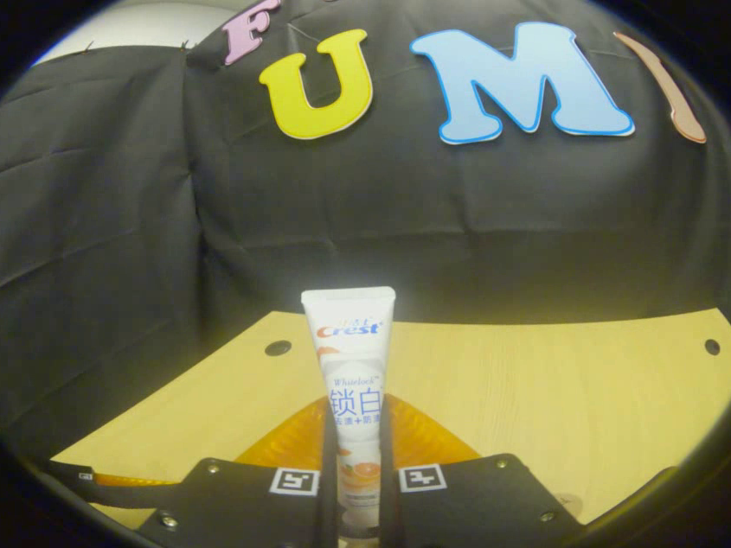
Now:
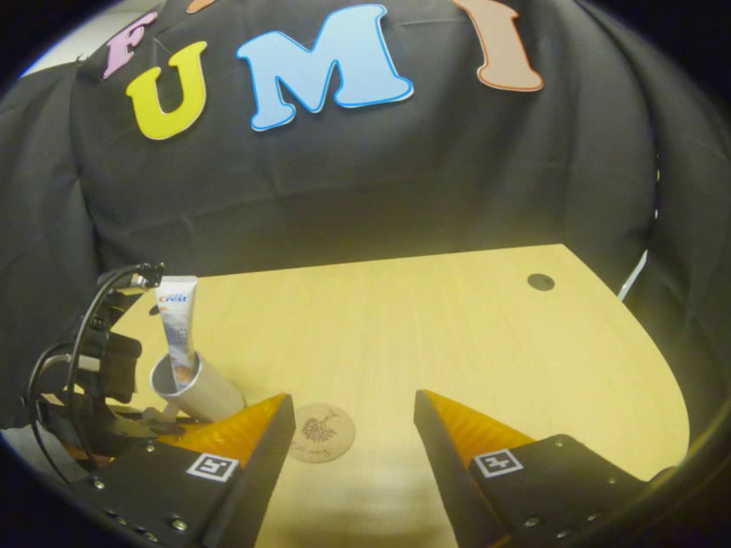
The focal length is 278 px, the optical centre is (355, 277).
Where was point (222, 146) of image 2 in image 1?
[394, 157]
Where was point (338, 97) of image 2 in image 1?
[556, 118]
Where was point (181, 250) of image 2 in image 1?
[314, 279]
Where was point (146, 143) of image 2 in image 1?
[285, 142]
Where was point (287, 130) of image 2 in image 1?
[489, 148]
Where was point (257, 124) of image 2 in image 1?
[448, 135]
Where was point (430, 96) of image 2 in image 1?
[646, 136]
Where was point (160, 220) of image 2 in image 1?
[292, 240]
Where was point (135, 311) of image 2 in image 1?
[243, 344]
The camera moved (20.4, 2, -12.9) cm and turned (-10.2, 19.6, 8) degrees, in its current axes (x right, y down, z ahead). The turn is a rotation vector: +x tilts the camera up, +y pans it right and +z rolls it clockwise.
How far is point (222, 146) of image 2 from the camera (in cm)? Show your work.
In image 1: (394, 157)
Lens distortion: too large to triangulate
Depth by eye ≈ 54.6 cm
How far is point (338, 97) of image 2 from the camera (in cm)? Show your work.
In image 1: (556, 118)
Lens distortion: too large to triangulate
Depth by eye ≈ 44.2 cm
